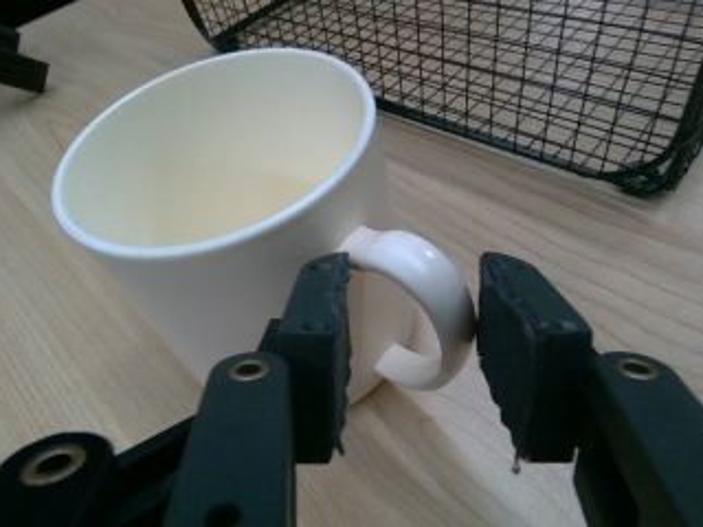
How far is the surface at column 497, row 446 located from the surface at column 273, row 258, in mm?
97 mm
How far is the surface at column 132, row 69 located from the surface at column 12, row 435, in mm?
285 mm
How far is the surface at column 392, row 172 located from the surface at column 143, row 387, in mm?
144 mm
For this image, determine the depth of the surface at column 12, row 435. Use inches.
7.2 in
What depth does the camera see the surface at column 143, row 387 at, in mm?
185 mm
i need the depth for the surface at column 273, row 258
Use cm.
9.5 cm
